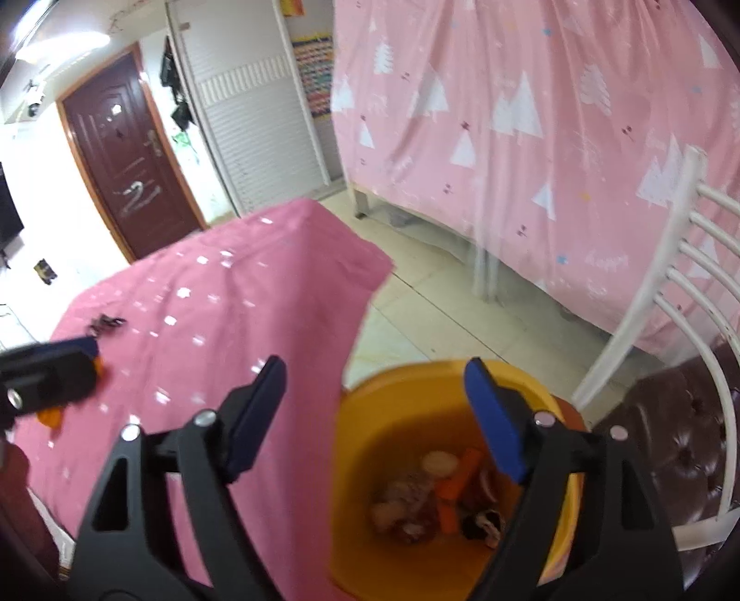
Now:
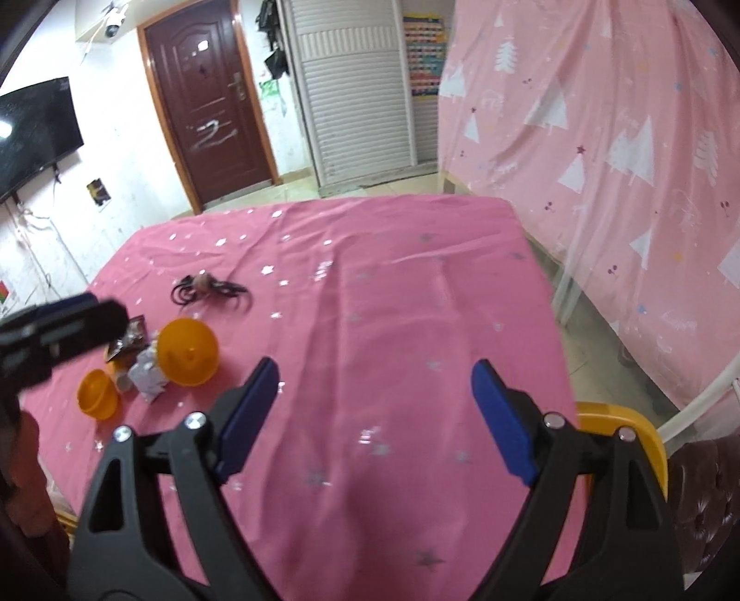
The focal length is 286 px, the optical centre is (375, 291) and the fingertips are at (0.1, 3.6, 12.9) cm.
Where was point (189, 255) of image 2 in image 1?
[101, 306]
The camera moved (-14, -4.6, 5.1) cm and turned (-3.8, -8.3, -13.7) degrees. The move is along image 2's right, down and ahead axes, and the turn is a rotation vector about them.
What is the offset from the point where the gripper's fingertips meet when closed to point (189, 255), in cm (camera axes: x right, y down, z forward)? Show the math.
Match in image 1: (101, 306)
Lens distortion: too large to triangulate
Depth ≈ 26.9 cm
Right of the camera ≈ -20.9 cm
Down from the camera ≈ -4.1 cm
Offset = (right, down, depth) − fingertips = (-20.9, -4.1, 26.9) − (0.1, 3.6, 12.9) = (-21.0, -7.7, 14.0) cm
Between the fingers? no
